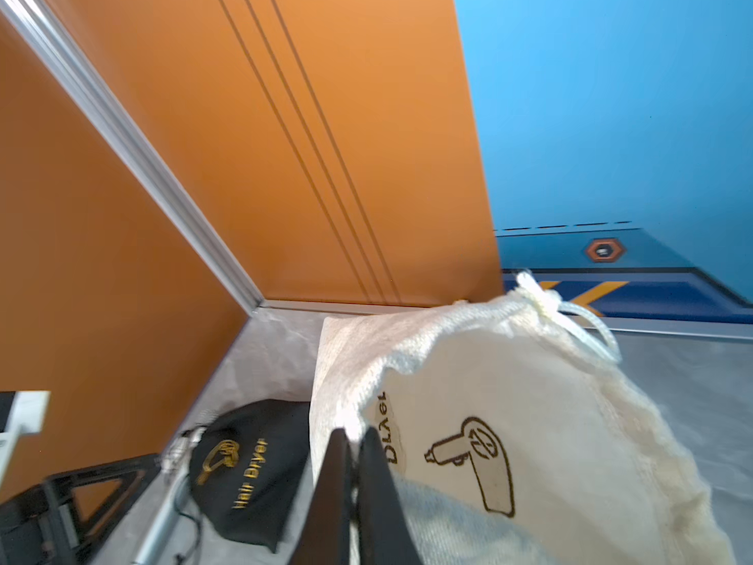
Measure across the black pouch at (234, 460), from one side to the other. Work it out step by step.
Real size ≈ 17.7 cm
Edge pixels: (194, 448), (299, 480)
Size in pixels = √((299 − 194)² + (480 − 448)²) = 110 px
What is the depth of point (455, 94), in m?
0.41
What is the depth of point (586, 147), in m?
0.40
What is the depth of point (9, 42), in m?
0.53
